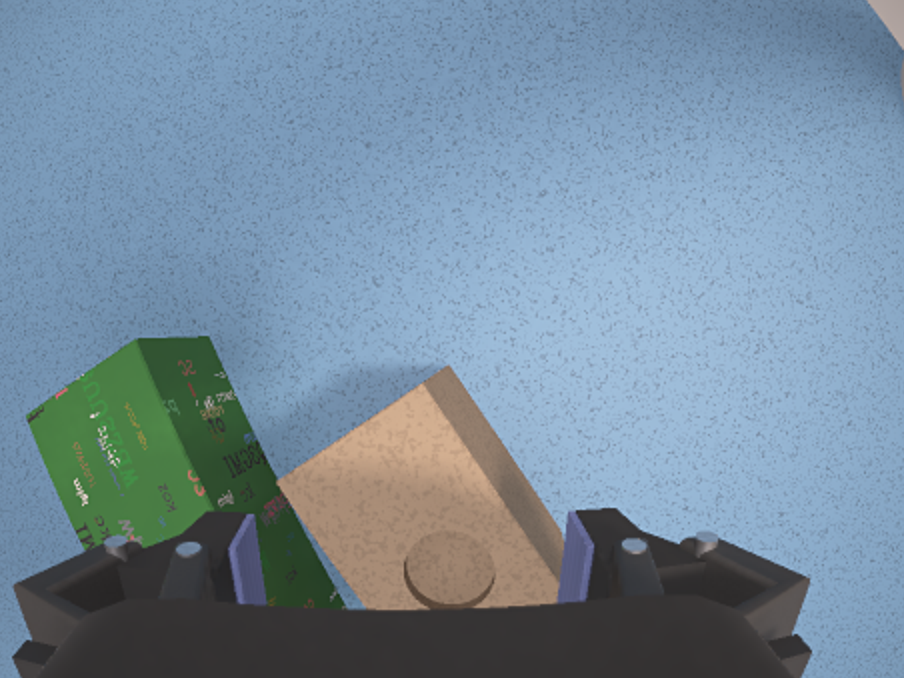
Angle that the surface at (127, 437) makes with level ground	0°
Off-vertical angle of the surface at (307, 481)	90°
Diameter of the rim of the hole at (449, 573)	24 millimetres
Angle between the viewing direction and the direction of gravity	5°
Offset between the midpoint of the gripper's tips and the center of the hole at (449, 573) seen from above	14 millimetres
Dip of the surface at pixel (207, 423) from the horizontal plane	90°
